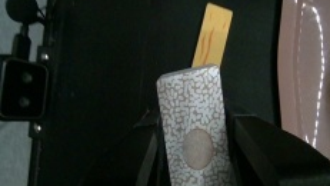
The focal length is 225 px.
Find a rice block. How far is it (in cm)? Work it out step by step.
Pixel: (196, 162)
Endpoints: (167, 150), (226, 142)
Apparent span = √((226 - 167)² + (150 - 142)²) = 60 px
Real span ≈ 3.2 cm
Distance from the camera = focal length · real span / apparent span = 225 · 3.2 / 60 = 12.0 cm
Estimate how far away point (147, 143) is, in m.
0.10
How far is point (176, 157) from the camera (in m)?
0.12
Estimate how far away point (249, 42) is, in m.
0.24
